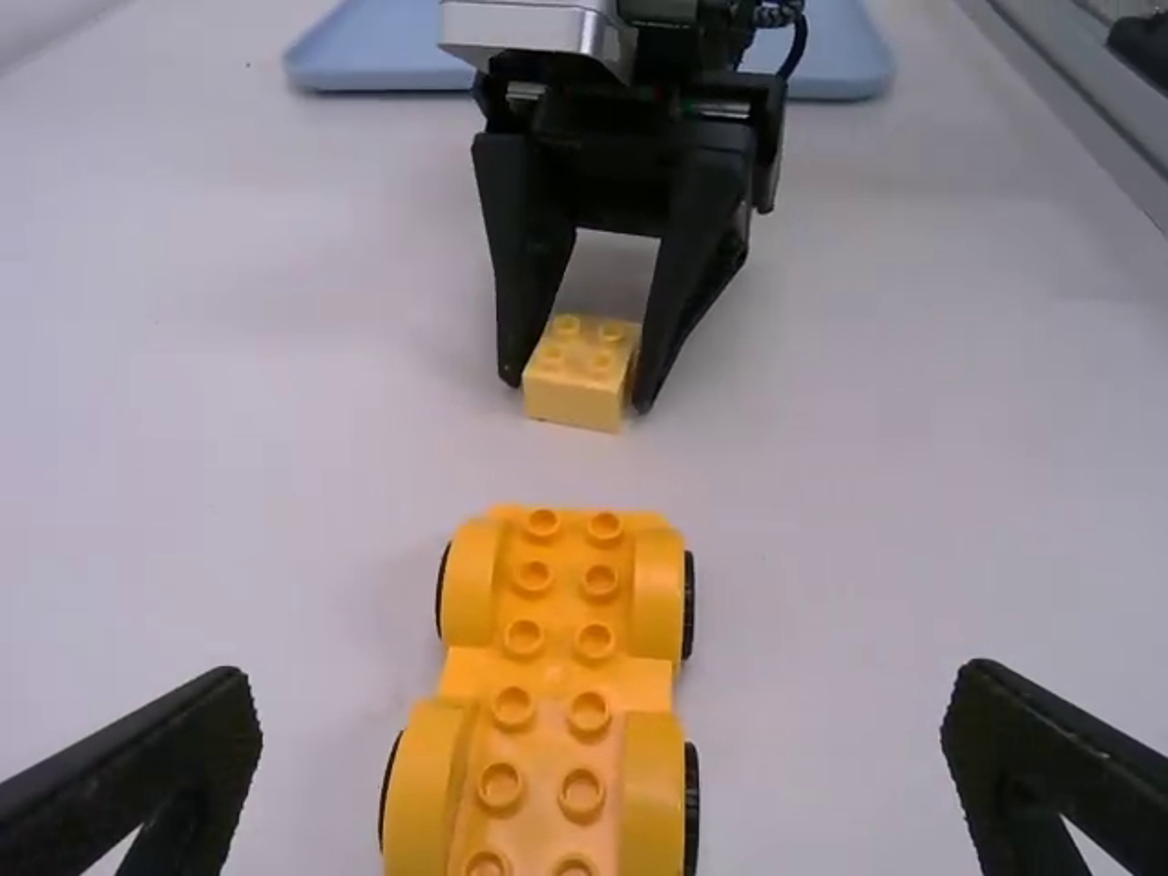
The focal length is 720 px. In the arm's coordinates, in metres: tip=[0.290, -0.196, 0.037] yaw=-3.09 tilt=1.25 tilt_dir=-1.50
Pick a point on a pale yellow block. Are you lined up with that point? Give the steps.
Pale yellow block: at (577, 375)
Where the gripper would land if lowered vertically: (623, 830)
Error right in the image ≈ -0.011 m
Error up in the image ≈ 0.137 m
Image right, in the arm's axes = (cos(yaw), sin(yaw)) = (cos(-3.09), sin(-3.09)) = (-0.999, -0.052)
Image up, in the arm's axes = (-sin(yaw), cos(yaw)) = (0.052, -0.999)
Move = error right · image right + error up · image up = -0.011 · (-0.999, -0.052) + 0.137 · (0.052, -0.999) = (0.018, -0.136) m
New position = tip + move = (0.290, -0.196) + (0.018, -0.136) = (0.308, -0.332) m
Length of the move = √(0.018² + (-0.136)²) = 0.137 m
Lined up (within 0.02 m)? 0.137 ≥ 0.02, so no
